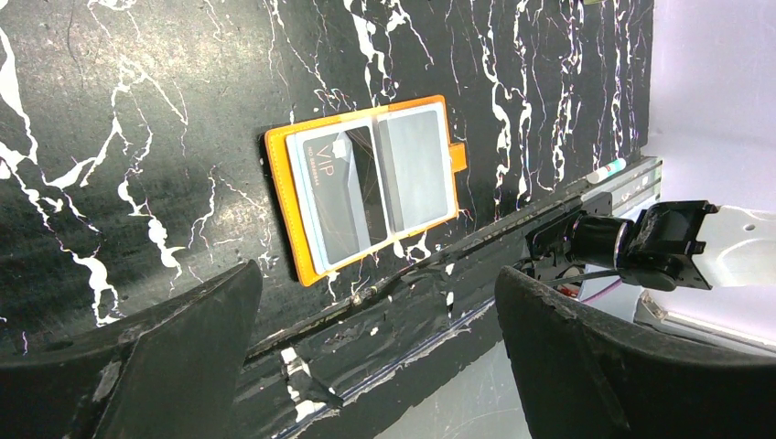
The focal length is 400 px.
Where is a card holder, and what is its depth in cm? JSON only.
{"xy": [364, 164], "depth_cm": 27.6}
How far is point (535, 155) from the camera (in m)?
0.428
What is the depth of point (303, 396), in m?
0.289
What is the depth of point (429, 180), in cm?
31.3
